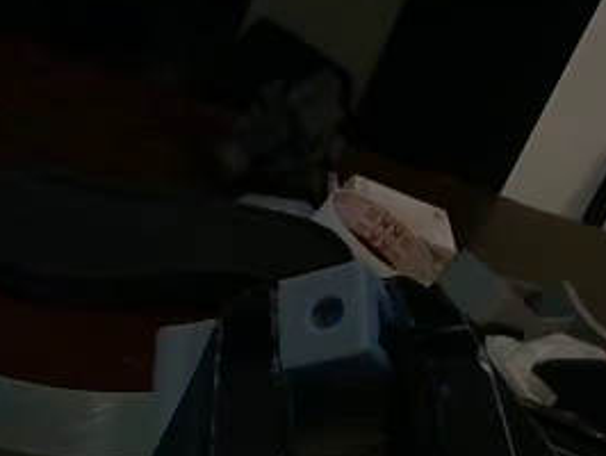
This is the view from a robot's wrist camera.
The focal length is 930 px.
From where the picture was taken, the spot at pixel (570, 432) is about 27.9 cm away.
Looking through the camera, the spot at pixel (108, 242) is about 45.6 cm away.
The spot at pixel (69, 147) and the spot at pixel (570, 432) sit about 39.6 cm from each other.
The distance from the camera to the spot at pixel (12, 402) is 12.9 cm.
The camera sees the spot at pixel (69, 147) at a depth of 58.3 cm.
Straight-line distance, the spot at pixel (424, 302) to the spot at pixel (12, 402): 6.2 cm.
